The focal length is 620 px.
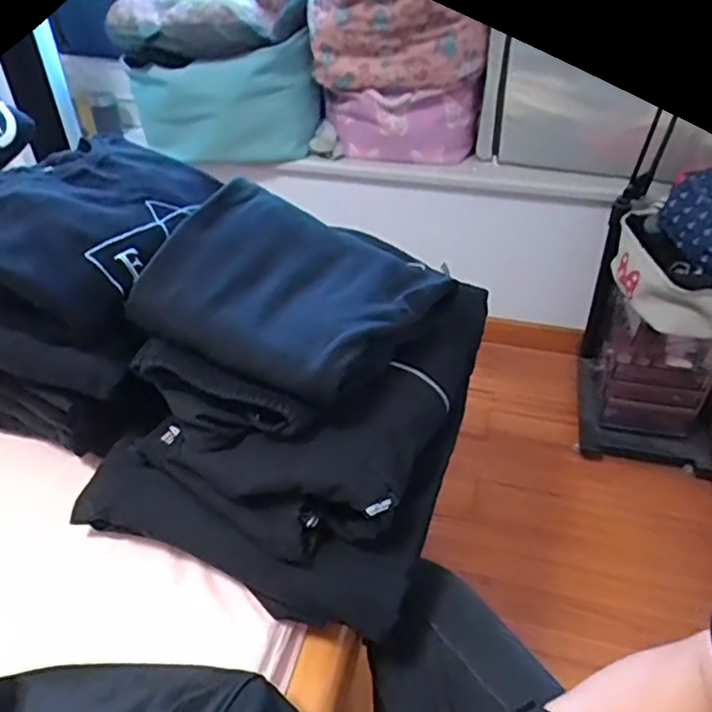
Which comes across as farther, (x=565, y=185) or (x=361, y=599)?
(x=565, y=185)

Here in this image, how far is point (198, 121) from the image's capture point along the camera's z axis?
1553mm

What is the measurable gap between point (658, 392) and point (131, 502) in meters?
1.190

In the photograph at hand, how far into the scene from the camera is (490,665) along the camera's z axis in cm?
58.7

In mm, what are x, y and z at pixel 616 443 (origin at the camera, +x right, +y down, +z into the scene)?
(613, 205, 1464)

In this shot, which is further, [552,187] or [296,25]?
[552,187]

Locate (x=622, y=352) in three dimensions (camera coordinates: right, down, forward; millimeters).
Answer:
(583, -8, 1362)

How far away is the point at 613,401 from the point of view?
1.465 m

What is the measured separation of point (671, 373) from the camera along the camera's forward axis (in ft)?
4.414

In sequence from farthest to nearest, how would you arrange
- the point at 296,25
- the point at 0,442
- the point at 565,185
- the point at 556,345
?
the point at 556,345
the point at 565,185
the point at 296,25
the point at 0,442

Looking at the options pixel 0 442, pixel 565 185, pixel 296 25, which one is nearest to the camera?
pixel 0 442

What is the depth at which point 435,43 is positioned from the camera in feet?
4.251

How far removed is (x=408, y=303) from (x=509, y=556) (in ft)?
2.707

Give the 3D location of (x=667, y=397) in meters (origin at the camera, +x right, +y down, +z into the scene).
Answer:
(0.697, 0.092, 1.392)

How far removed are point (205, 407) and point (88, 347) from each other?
12.7 centimetres

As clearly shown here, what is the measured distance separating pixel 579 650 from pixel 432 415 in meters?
0.698

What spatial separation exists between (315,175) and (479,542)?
3.237 feet

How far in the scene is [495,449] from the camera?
1.514 meters

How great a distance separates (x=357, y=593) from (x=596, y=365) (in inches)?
43.22

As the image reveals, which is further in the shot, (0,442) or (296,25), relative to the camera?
(296,25)

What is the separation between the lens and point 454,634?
60.2 centimetres

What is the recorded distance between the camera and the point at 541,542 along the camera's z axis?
1306mm

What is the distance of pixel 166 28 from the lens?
1.382 meters
